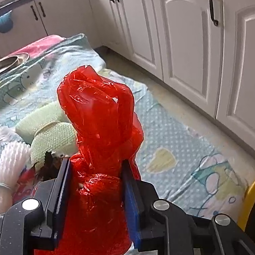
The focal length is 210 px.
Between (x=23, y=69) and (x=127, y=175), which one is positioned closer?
(x=127, y=175)

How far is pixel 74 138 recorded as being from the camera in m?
0.247

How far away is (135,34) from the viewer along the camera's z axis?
1153mm

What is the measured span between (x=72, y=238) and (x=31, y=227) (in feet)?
0.104

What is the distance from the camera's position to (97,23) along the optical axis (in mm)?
1528

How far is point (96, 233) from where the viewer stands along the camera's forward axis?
0.315ft

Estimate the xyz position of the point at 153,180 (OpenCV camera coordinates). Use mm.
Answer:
(30, 58, 223)

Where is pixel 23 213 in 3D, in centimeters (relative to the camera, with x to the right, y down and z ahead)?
(-4.0, 3.5, 6.9)

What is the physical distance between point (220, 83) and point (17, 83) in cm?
70.9

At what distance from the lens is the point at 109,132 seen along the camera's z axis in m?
0.110

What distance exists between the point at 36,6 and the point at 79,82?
1.542 m

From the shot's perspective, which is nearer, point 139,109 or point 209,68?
point 139,109

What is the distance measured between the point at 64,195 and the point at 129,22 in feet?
4.055

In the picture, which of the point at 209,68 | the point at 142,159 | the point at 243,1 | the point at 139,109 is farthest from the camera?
the point at 209,68

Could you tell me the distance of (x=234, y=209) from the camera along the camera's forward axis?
189mm

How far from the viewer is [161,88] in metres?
1.250

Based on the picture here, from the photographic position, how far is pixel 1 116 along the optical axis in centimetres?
36.1
